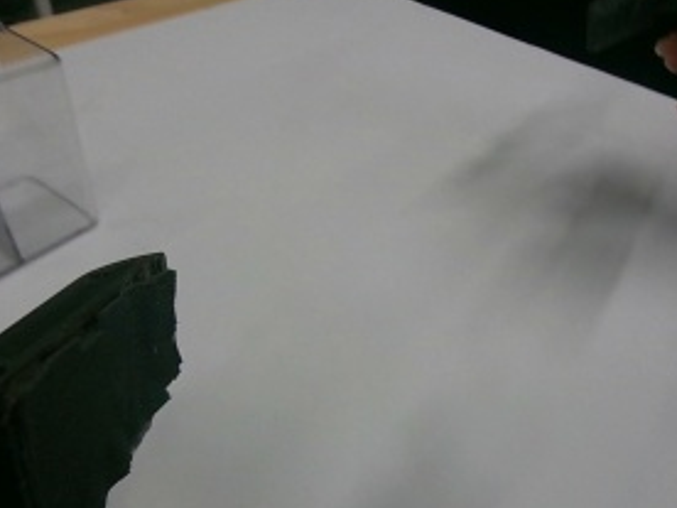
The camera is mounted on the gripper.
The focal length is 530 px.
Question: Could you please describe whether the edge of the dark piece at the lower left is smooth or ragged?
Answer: Ragged on its right side

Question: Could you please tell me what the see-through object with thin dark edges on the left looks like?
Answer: A clear plastic box or holder

Question: Of the two, the spot at (x=18, y=119) and the white sheet-covered table at (x=378, y=271), which one is farther back?
Answer: The white sheet-covered table at (x=378, y=271)

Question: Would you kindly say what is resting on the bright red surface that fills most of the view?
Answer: The surface is white, not red

